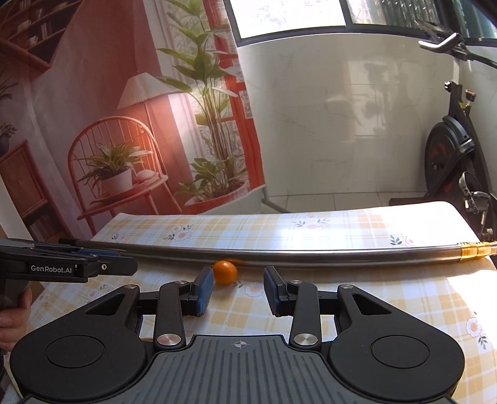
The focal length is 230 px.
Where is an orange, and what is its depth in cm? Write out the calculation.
Location: (225, 271)
Edges: (224, 260), (224, 284)
Size in the image = 284 − 260 = 24 px
Physical size ≈ 3.6 cm
Distance from the camera = focal length × physical size / size in the image = 230 × 3.6 / 24 = 34.5 cm
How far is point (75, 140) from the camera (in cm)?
74.1
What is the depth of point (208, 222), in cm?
51.7
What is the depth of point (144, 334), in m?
0.285
